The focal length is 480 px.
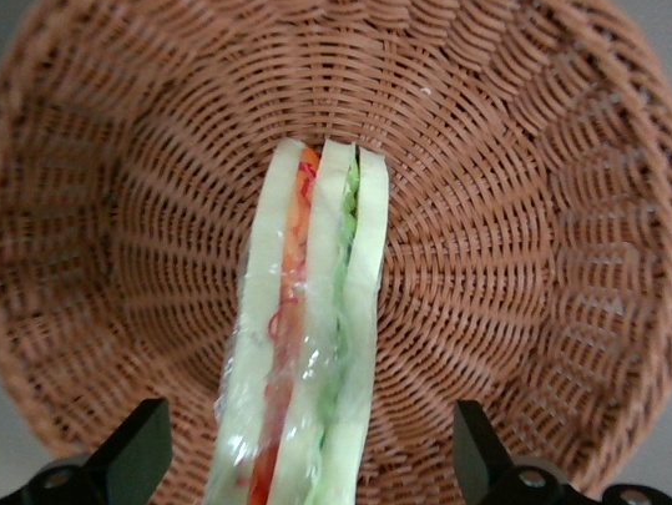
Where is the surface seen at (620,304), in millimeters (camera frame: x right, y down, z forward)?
(117, 22, 195)

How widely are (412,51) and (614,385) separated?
0.539 ft

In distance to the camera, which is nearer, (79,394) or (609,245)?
(609,245)

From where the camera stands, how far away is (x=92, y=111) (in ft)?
0.684

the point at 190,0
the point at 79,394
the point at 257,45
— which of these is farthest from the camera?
the point at 79,394

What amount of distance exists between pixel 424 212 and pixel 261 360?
0.106 m

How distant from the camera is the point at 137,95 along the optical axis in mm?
216

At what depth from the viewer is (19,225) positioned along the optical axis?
0.211m

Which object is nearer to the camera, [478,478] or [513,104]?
[478,478]

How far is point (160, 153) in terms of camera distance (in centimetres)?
22.7

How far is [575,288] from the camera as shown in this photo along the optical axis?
213mm

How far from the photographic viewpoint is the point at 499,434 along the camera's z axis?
0.757 ft

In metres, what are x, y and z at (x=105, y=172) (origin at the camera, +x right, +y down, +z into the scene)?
(-0.109, -0.038, 0.231)

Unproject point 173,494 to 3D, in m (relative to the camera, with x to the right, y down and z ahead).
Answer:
(-0.080, 0.119, 0.239)

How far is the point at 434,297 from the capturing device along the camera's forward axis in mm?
227

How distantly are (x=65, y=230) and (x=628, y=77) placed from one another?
0.790 feet

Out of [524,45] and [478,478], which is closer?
[478,478]

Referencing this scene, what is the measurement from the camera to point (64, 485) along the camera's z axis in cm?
10.5

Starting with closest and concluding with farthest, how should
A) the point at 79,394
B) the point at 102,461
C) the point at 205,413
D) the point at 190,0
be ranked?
1. the point at 102,461
2. the point at 190,0
3. the point at 79,394
4. the point at 205,413

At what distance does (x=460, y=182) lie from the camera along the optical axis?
0.214 meters

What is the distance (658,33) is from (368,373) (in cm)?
19.2

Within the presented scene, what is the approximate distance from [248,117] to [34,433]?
0.174 meters

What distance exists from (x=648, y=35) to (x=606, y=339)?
5.23 inches
